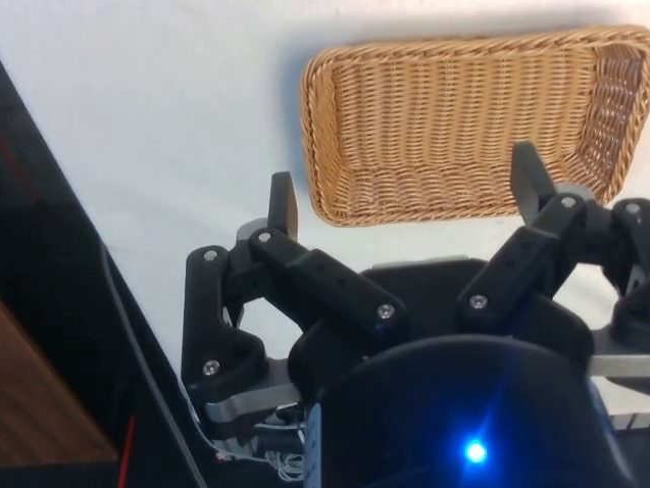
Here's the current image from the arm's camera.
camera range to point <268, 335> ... 866 millimeters
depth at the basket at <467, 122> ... 597 millimeters
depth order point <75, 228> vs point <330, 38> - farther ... point <75, 228>
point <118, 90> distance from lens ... 578 millimeters
